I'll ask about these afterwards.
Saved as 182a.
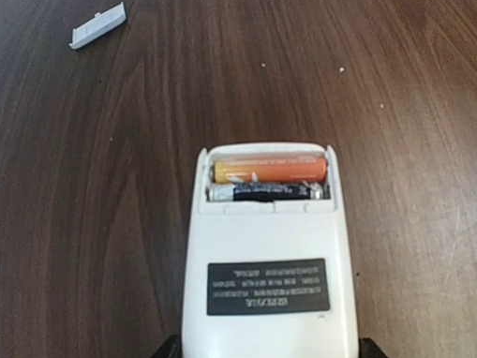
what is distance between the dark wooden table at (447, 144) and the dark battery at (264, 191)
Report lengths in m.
0.092 meters.
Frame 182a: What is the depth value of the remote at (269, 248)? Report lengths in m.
0.097 meters.
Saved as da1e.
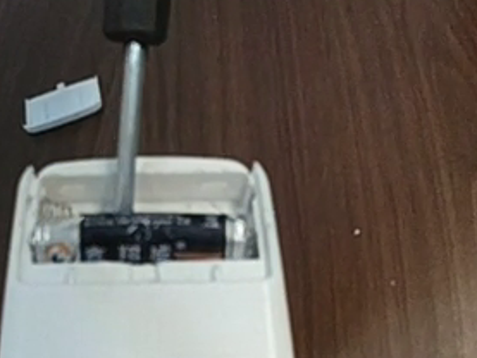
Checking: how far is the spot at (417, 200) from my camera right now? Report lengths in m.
0.270 meters.
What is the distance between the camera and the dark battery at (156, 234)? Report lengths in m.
0.111 meters.
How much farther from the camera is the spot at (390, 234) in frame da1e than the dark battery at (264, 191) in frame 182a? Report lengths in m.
0.148 meters.
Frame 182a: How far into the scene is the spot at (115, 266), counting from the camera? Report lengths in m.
0.138 meters.
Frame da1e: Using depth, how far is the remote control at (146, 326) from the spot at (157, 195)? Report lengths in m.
0.035 meters.
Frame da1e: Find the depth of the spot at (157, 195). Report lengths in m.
0.125 meters.
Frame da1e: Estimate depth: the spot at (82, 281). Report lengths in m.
0.102 meters.
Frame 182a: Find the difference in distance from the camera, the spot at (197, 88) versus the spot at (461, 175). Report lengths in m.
0.051 meters.
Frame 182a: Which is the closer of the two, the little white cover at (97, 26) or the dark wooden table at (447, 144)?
The dark wooden table.
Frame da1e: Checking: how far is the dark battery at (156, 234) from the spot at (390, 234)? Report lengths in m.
0.172 meters.
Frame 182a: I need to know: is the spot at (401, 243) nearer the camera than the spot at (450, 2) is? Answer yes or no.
Yes.
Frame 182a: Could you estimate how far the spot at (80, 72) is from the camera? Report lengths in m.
0.204 meters.
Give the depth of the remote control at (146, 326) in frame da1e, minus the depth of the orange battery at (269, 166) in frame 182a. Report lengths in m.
-0.021 meters.
